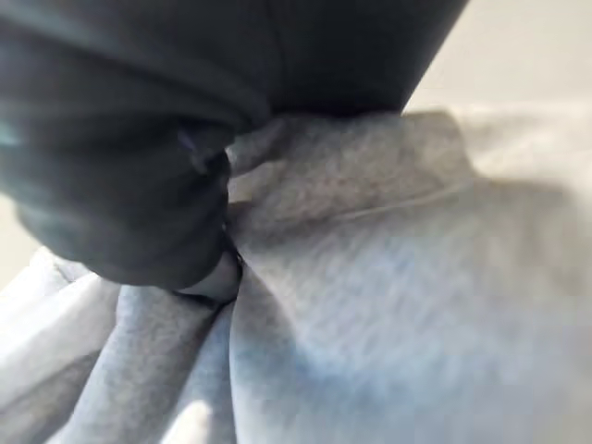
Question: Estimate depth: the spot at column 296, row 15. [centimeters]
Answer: 6.5

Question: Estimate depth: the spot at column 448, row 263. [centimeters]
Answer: 10.4

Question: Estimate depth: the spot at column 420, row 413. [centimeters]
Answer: 6.4

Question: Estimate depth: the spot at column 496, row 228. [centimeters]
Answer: 11.1

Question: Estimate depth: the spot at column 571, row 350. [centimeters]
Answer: 7.9

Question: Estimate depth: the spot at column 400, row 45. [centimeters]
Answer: 7.1

